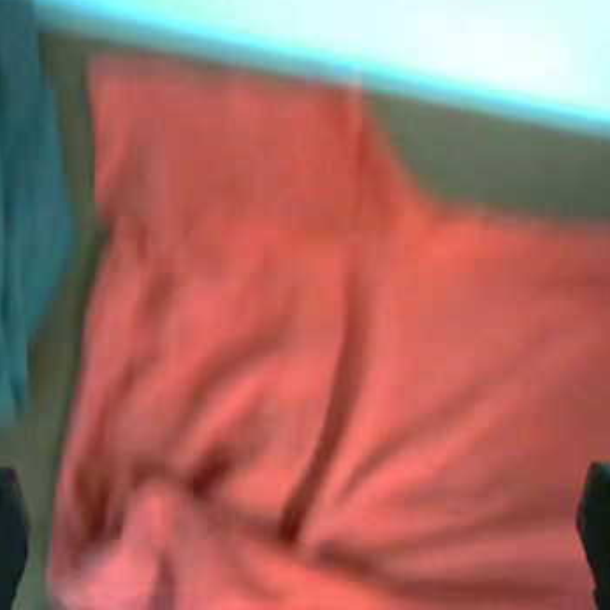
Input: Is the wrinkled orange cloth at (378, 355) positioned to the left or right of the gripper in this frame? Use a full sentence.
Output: Horizontally, the wrinkled orange cloth at (378, 355) is offset from the gripper to the right.
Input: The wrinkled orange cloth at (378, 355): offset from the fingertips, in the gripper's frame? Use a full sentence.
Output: The hand-frame displacement from the fingertips to the wrinkled orange cloth at (378, 355) is 1.7 inches right, 4.5 inches down and 8.9 inches forward.
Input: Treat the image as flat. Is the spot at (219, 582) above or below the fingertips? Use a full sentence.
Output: In the image, the spot at (219, 582) is below the fingertips.
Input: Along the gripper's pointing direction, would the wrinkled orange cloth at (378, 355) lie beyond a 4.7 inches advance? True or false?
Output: true
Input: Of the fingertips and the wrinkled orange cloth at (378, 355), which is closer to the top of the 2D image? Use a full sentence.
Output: The wrinkled orange cloth at (378, 355) is closer to the top edge than the fingertips.
